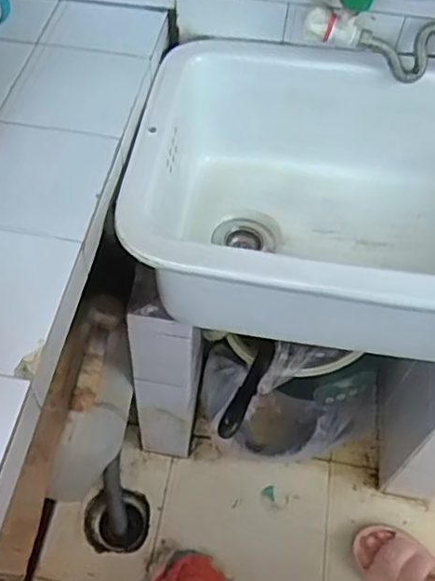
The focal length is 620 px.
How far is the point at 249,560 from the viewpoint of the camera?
1121 millimetres

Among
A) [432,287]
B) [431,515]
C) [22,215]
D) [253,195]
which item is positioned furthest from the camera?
[431,515]

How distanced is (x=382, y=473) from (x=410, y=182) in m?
0.625

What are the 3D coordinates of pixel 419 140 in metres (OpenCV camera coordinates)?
(0.287, -0.214, 0.891)

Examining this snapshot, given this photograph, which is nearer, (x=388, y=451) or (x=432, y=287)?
(x=432, y=287)

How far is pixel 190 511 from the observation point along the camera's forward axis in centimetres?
116.5

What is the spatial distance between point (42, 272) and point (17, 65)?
323 millimetres

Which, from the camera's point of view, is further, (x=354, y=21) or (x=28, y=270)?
(x=354, y=21)

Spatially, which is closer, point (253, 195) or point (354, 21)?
point (354, 21)

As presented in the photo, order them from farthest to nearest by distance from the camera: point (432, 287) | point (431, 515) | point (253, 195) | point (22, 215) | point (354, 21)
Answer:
point (431, 515), point (253, 195), point (354, 21), point (22, 215), point (432, 287)

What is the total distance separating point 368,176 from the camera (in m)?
0.961

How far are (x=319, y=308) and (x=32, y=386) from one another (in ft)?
1.005

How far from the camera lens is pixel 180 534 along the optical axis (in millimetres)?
1134

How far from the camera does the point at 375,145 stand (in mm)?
914

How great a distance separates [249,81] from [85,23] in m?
0.255

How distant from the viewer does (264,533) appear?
1.151 m

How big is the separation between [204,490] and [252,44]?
2.621 feet

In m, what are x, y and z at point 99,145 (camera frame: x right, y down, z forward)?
(-0.134, -0.165, 0.694)

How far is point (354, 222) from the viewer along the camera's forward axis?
1016 mm

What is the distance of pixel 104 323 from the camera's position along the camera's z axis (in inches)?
38.10

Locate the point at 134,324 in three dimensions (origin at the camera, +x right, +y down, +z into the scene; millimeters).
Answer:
(-112, 45, 830)

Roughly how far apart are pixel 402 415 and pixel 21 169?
0.842 m

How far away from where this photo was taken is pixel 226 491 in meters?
1.197
